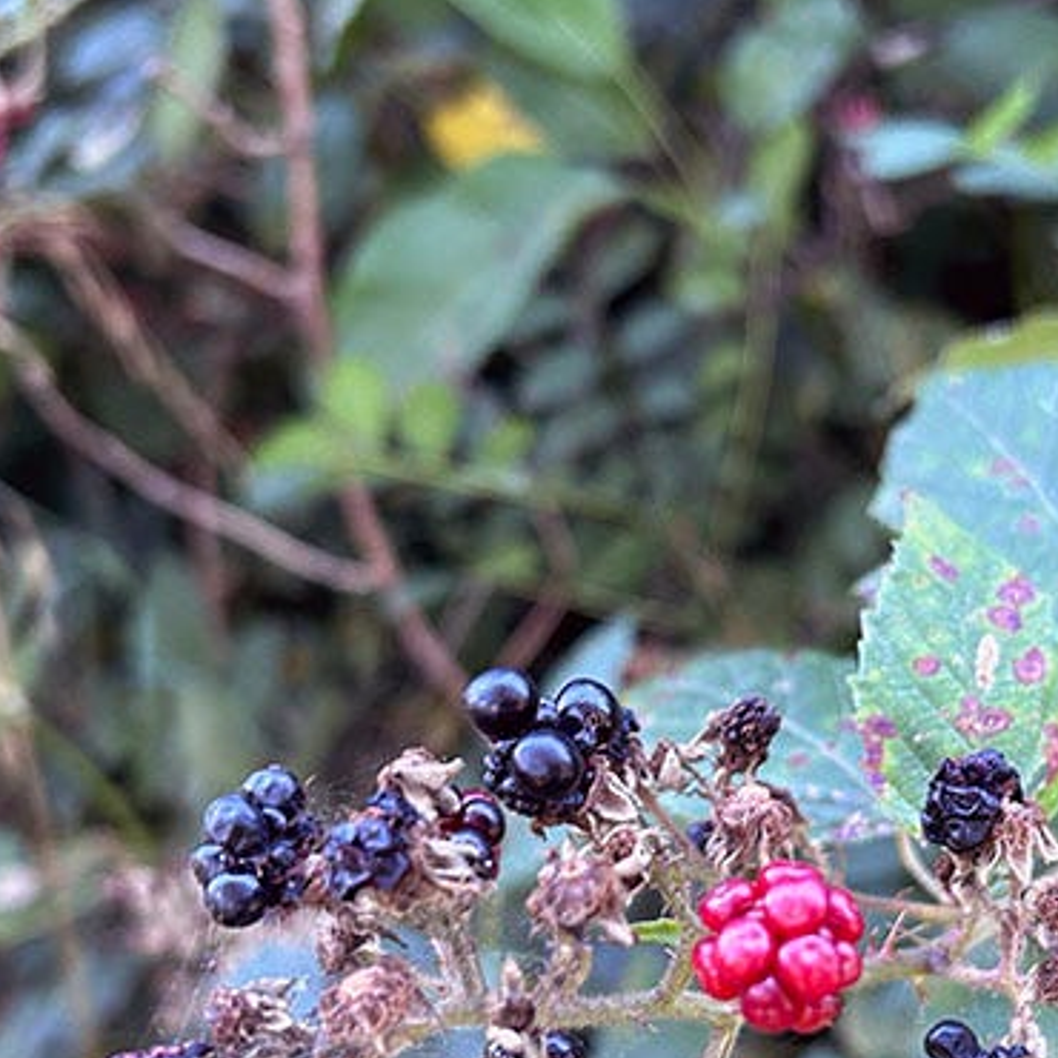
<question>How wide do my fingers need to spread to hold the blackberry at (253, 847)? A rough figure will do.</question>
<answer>Around 0.01 meters.</answer>
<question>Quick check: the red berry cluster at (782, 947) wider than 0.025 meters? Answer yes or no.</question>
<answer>No.</answer>
